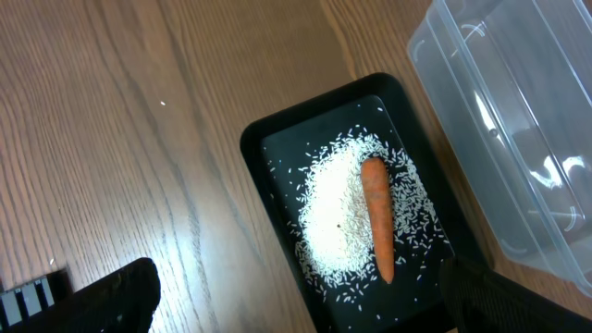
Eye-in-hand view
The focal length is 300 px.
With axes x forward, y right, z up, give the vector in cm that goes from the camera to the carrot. [32.6, 8.3, -1.0]
